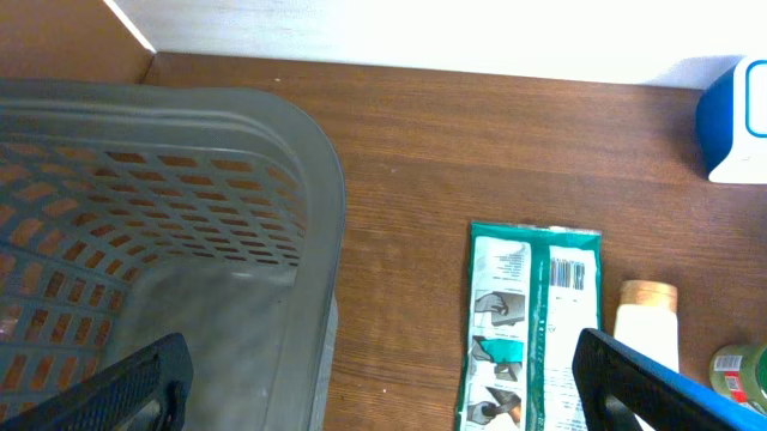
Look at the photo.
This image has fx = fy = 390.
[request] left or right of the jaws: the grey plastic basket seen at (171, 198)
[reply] left
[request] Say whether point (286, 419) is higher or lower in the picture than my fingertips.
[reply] lower
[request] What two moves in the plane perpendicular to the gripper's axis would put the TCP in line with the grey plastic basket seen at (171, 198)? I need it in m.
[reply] left 0.16 m / down 0.04 m
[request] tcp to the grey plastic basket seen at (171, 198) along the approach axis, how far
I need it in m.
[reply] approximately 0.19 m
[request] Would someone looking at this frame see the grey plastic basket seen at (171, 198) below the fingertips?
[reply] no
